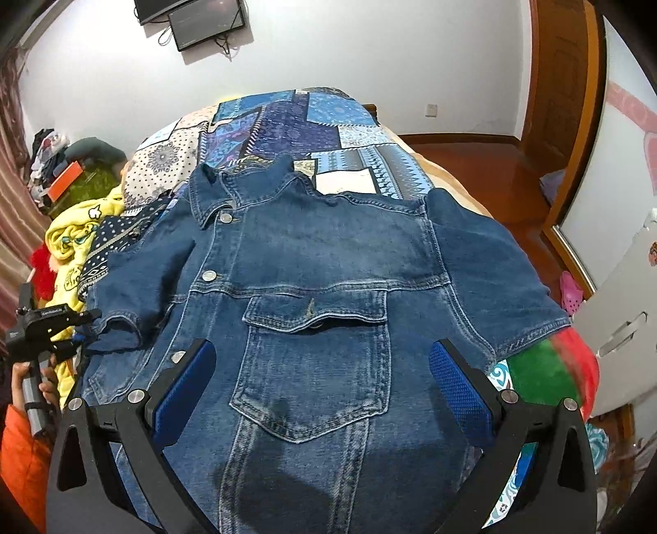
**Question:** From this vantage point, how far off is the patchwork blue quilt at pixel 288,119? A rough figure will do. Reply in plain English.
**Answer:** The distance from the camera to the patchwork blue quilt at pixel 288,119 is 55 centimetres.

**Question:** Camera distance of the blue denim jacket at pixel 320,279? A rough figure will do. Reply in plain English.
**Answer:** Looking through the camera, the blue denim jacket at pixel 320,279 is about 25 centimetres away.

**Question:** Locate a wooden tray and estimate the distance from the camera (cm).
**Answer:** There isn't a wooden tray in this view.

